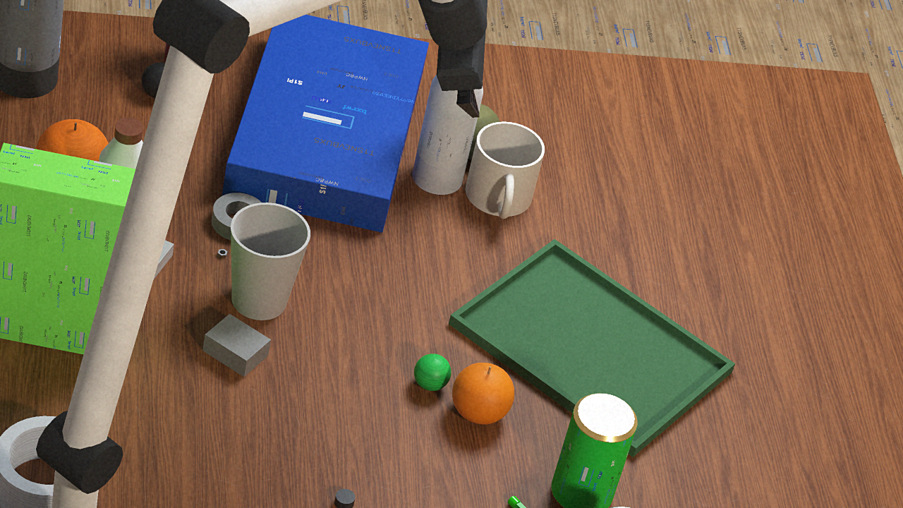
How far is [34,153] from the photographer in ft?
7.98

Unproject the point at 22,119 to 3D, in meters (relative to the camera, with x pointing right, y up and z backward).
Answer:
(-0.495, 0.155, -2.796)

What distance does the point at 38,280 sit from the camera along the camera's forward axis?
247.9 cm

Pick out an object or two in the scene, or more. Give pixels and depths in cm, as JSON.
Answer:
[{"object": "tray", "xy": [591, 340], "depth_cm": 268.9}, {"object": "ball", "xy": [432, 372], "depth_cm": 256.7}]

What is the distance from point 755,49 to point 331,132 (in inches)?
61.19

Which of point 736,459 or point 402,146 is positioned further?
point 402,146

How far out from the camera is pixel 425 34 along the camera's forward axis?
13.298ft

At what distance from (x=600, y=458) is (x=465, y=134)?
49.5 cm

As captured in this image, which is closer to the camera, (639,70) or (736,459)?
(736,459)

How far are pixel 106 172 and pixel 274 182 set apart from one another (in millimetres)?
337

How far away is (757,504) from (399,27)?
1.68m

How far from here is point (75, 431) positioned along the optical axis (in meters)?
2.18

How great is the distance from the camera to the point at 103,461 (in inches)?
86.43

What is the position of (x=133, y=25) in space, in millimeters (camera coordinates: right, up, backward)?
(-387, 278, -2954)

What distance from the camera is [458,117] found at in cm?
274.6

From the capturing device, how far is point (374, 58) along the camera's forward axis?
9.528 ft

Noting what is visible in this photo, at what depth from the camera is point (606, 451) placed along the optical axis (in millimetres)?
2432

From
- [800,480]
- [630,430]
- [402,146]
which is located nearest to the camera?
[630,430]
